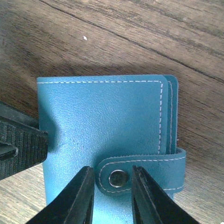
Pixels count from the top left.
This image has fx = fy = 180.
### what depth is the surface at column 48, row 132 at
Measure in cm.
10.1 cm

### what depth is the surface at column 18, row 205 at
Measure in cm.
14.0 cm

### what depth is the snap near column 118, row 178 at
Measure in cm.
9.4 cm

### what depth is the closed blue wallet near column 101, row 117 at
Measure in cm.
9.5 cm

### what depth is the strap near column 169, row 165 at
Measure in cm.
9.4 cm

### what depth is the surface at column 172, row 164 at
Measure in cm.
9.4 cm

